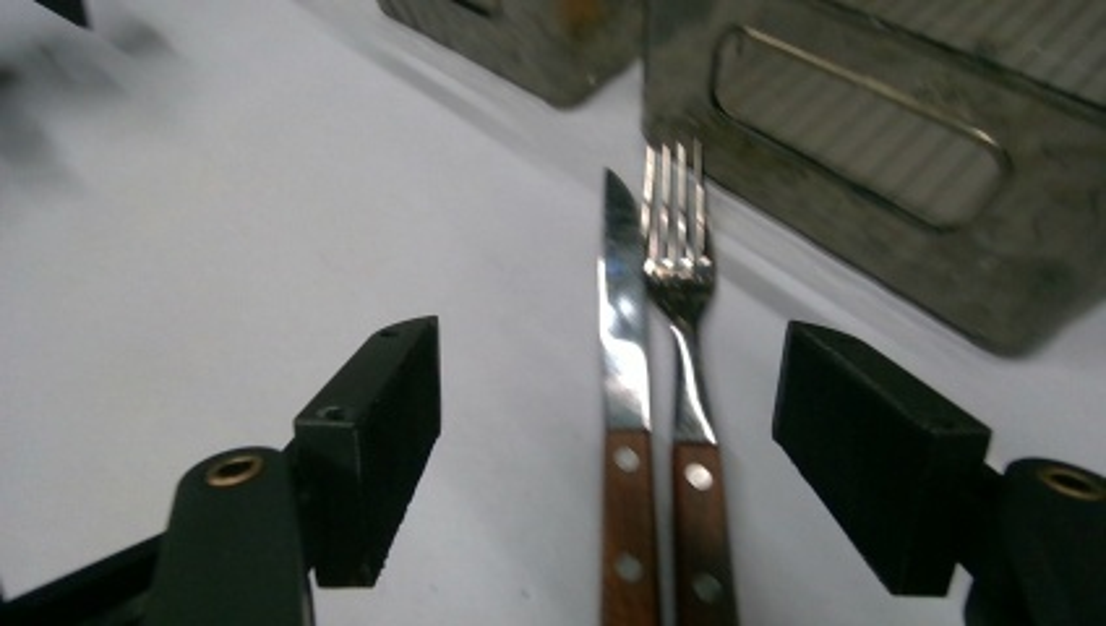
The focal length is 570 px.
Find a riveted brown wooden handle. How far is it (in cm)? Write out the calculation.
Pixel: (632, 585)
Edges: (603, 528), (656, 528)
Size in pixels = 656 - 603 = 53 px
Real size ≈ 1.3 cm
Distance = focal length · real size / size in pixels = 570 · 1.3 / 53 = 14.0 cm
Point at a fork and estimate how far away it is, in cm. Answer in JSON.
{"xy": [676, 267], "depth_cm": 19.3}
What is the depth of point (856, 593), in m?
0.139
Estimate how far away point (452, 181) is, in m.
0.232
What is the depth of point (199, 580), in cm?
5.0
